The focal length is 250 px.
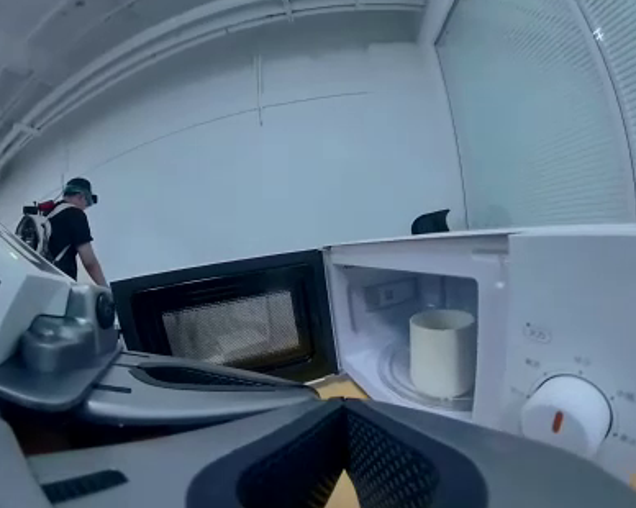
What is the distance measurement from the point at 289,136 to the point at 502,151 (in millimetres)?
1504

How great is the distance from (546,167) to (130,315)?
4.429ft

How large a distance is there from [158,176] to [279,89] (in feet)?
4.236

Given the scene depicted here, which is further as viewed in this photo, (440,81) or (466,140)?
(440,81)

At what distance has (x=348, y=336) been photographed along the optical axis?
1.437 ft

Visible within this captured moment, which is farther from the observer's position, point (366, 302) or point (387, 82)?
point (387, 82)

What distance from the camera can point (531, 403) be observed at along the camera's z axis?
7.9cm

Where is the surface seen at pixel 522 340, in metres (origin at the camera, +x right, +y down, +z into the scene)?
(0.103, 0.041, 0.096)

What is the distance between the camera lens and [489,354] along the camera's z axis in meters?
0.147

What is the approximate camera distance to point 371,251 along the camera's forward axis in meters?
0.291

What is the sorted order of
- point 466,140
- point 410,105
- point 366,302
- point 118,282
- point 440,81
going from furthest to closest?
point 410,105
point 440,81
point 466,140
point 366,302
point 118,282

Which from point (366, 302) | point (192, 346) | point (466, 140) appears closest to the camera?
point (192, 346)

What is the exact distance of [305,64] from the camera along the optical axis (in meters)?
1.901

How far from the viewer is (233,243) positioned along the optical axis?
197.2 centimetres

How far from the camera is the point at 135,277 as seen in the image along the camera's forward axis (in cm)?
34.6

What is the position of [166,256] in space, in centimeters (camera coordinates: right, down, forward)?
(-133.8, -0.2, 204.8)

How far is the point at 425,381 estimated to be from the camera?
0.269 meters

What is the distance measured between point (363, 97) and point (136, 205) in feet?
7.172

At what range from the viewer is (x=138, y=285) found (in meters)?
0.348

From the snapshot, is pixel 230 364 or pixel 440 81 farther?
pixel 440 81

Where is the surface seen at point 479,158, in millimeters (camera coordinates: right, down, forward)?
(935, -594, 1262)

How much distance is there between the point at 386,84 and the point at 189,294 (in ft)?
7.137

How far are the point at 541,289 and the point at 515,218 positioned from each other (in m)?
1.269
